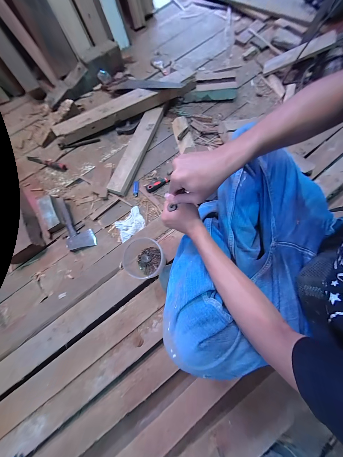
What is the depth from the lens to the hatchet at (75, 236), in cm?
67.1
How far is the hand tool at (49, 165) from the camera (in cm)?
77.6
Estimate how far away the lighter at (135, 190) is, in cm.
71.2
